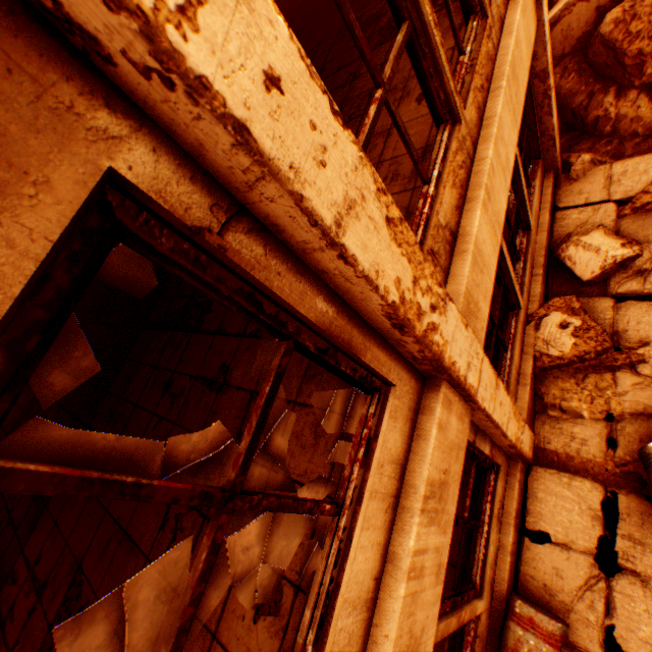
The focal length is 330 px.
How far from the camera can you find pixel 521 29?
346 centimetres

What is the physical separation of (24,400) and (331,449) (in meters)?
8.88

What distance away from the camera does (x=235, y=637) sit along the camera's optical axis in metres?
2.17

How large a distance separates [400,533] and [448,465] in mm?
579

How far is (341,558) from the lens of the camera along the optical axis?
157 centimetres

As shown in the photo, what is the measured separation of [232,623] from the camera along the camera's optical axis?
222 cm

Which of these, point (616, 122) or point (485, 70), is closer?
point (485, 70)

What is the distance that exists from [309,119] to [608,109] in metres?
7.27

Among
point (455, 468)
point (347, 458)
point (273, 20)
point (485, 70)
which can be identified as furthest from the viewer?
point (485, 70)

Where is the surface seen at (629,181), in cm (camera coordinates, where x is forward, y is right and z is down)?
(514, 478, -227)

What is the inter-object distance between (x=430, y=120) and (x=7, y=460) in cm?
416

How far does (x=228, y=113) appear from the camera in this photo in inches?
29.7

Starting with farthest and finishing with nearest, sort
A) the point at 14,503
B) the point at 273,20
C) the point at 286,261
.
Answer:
1. the point at 14,503
2. the point at 286,261
3. the point at 273,20

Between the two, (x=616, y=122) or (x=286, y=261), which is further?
(x=616, y=122)

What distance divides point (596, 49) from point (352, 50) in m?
3.88

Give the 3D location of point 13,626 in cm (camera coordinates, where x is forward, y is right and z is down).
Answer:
(373, -357, 343)

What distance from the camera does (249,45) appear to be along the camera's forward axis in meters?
0.79

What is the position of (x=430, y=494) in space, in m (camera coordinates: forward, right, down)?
(1.95, 0.62, 1.01)

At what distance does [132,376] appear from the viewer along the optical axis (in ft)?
16.0

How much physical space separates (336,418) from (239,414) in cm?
113

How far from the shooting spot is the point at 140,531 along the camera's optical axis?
10.5ft

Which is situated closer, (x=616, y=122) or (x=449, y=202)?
(x=449, y=202)

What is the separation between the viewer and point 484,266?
267cm
